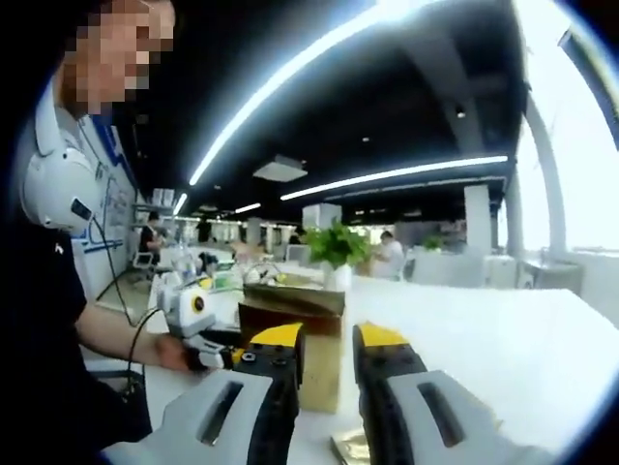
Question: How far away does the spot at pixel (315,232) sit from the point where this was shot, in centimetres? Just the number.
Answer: 104.9

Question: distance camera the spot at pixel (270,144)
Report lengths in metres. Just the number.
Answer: 3.449

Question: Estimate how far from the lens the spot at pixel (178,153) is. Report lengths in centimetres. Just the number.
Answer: 324.4

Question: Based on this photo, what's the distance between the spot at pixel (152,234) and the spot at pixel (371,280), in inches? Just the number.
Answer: 150.0

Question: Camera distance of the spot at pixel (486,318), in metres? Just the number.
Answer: 0.447

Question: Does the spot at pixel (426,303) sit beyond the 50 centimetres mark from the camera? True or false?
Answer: true

